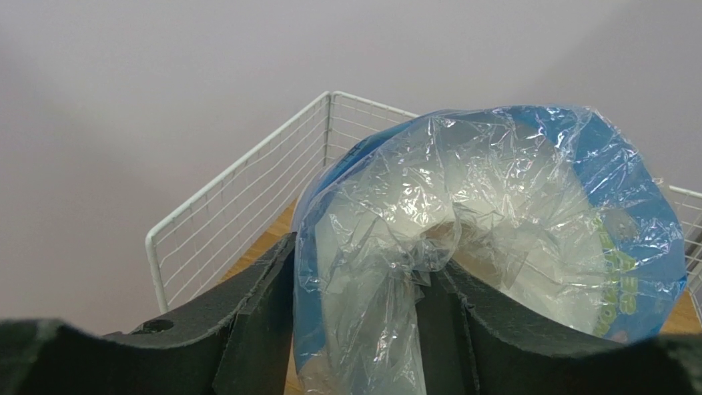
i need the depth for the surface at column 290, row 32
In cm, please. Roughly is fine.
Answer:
38 cm
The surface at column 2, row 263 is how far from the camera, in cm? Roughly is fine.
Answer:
44 cm
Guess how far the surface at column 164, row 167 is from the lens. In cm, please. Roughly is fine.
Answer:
42 cm
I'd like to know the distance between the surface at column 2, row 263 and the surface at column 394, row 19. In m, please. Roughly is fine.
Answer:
0.45 m
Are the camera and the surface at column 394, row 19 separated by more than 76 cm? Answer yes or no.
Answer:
No
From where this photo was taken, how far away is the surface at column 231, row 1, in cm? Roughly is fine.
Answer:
35 cm
